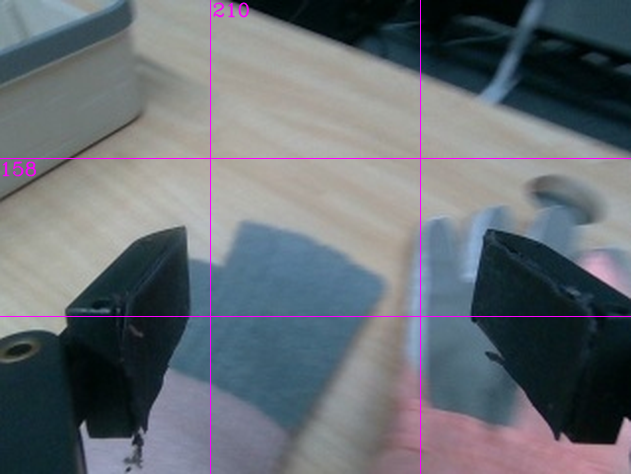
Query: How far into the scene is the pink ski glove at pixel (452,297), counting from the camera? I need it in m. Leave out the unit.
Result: 0.214
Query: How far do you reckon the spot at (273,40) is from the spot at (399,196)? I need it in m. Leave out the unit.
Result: 0.236
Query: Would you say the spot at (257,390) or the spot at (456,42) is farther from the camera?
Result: spot at (456,42)
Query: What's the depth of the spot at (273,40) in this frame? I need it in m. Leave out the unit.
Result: 0.430
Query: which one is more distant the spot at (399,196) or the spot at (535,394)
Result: spot at (399,196)
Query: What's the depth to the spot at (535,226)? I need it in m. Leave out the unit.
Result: 0.249
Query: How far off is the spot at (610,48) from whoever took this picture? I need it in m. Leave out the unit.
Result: 1.281
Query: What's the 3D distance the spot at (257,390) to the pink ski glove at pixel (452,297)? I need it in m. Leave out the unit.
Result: 0.104
